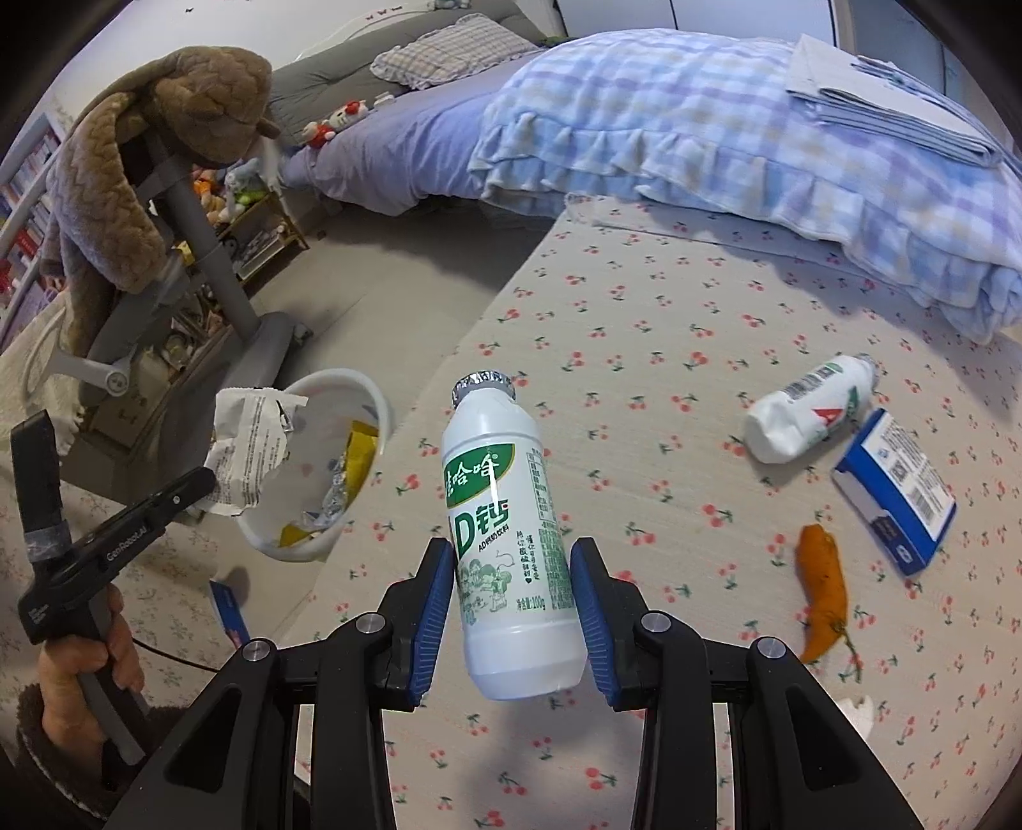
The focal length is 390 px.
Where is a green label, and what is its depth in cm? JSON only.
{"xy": [477, 468], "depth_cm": 12.2}
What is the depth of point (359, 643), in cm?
6.9
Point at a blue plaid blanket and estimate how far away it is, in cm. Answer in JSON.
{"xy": [594, 131], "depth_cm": 31.5}
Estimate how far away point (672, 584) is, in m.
0.19
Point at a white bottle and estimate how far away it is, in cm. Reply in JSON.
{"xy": [519, 618], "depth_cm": 10.0}
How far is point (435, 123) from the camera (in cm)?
56.3
